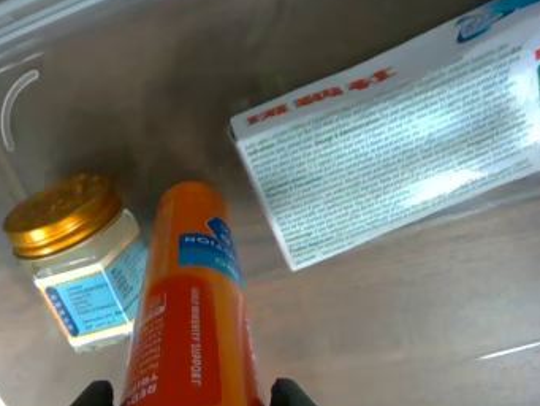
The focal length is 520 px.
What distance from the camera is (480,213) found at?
0.697 feet

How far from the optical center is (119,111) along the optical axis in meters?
0.181

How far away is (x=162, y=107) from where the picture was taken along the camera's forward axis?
0.596 ft

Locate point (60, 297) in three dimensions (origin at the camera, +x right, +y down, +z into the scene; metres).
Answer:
(-0.067, 0.030, 0.157)

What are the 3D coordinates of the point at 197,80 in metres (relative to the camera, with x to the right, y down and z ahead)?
(-0.026, -0.043, 0.180)

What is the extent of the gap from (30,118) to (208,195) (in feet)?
0.238

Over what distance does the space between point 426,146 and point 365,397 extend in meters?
0.136

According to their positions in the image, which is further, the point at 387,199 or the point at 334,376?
the point at 334,376

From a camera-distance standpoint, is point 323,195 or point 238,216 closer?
point 323,195

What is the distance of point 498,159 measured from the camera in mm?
166

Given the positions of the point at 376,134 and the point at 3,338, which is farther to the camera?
the point at 3,338

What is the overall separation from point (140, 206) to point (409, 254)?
0.359ft

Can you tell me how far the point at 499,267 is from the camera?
0.733 feet

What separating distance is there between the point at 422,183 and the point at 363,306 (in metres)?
0.077

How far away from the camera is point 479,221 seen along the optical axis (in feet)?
0.701

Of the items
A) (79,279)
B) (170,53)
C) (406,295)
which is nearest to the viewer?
(79,279)

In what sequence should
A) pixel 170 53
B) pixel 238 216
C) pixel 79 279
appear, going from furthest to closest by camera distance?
pixel 238 216 → pixel 170 53 → pixel 79 279

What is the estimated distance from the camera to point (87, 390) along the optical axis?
3.29 inches

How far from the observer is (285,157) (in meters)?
0.157

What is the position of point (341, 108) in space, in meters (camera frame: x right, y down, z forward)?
(0.020, -0.027, 0.154)

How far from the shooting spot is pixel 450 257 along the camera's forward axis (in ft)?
0.718

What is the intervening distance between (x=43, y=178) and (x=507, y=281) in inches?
7.56

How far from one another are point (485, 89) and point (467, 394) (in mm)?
156
